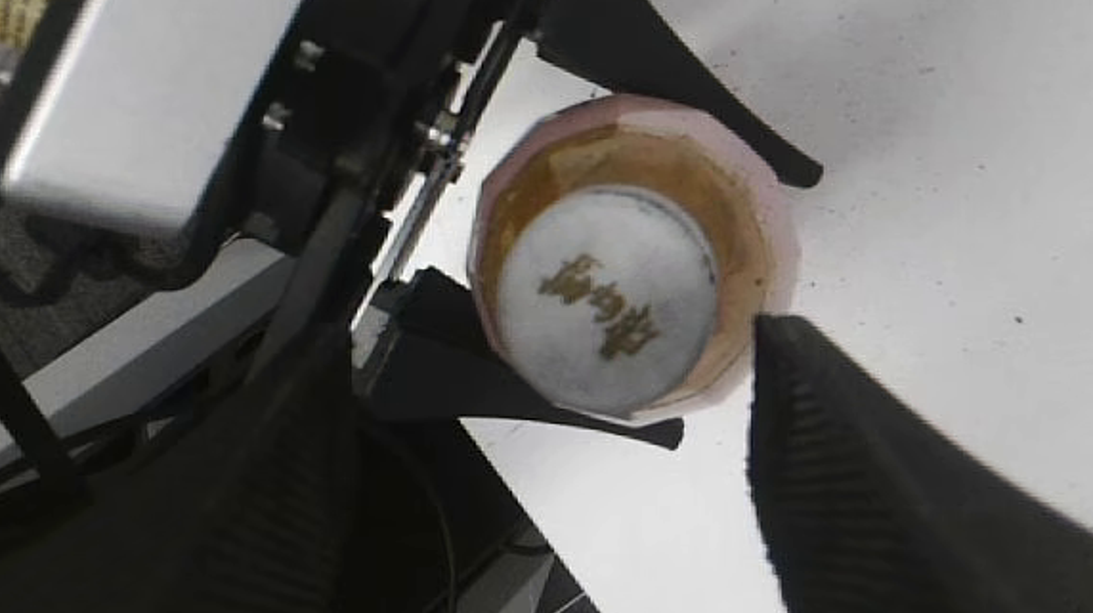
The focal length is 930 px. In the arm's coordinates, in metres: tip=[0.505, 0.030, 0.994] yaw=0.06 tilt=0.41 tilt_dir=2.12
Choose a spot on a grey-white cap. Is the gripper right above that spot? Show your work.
Grey-white cap: at (608, 298)
Spot straight below the gripper: (560, 384)
Gap right in the image ≈ 0.006 m
Gap up in the image ≈ 0.012 m
Image right, in the arm's axes = (cos(yaw), sin(yaw)) = (cos(0.06), sin(0.06)) = (0.998, 0.060)
Image up, in the arm's axes = (-sin(yaw), cos(yaw)) = (-0.060, 0.998)
Move = gap right * image right + gap up * image up = 0.006 * (0.998, 0.060) + 0.012 * (-0.060, 0.998) = (0.005, 0.012) m
Goal = tip + move = (0.505, 0.030) + (0.005, 0.012) = (0.510, 0.042) m
Length of the move = sqrt(0.005^2 + 0.012^2) = 0.013 m
Lined up (within 0.02 m)? 0.013 < 0.02, so yes
